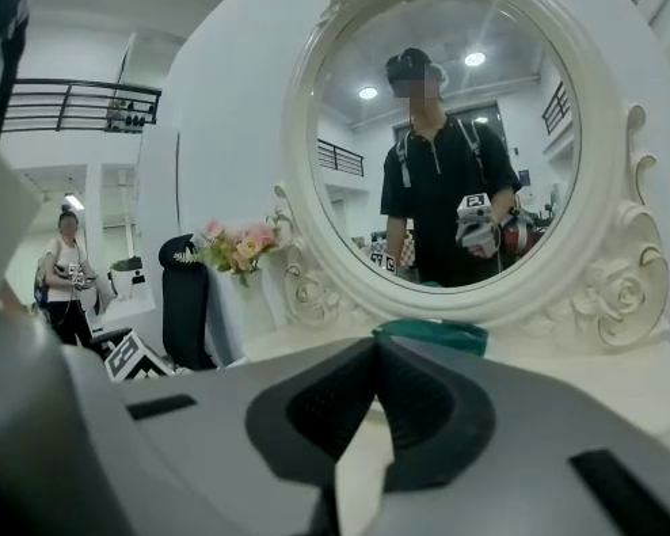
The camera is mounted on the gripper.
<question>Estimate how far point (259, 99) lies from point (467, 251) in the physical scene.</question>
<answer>609 millimeters</answer>
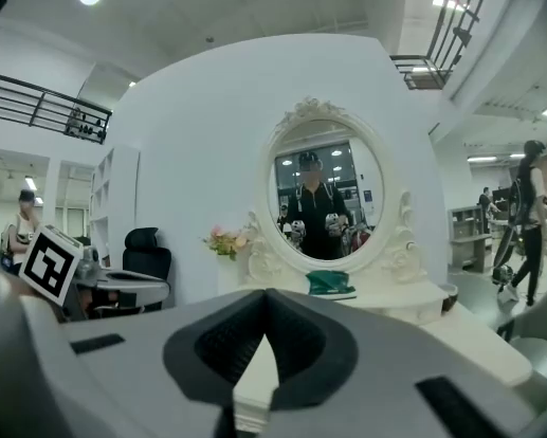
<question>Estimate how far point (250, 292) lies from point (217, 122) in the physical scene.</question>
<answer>969 millimeters</answer>
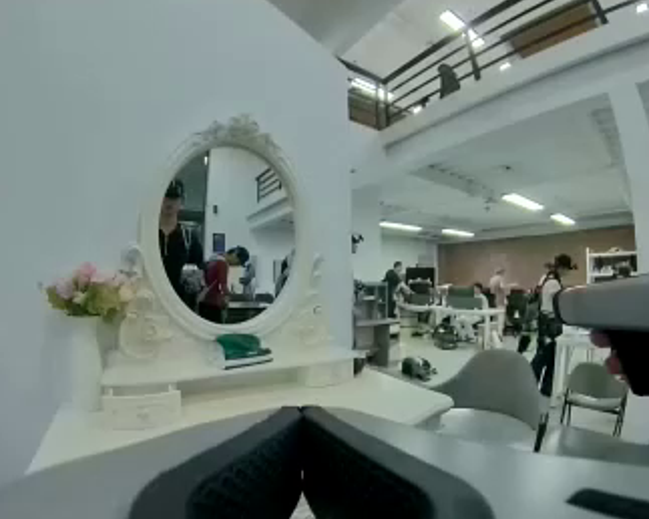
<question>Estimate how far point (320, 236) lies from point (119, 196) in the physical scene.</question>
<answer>662 millimeters</answer>
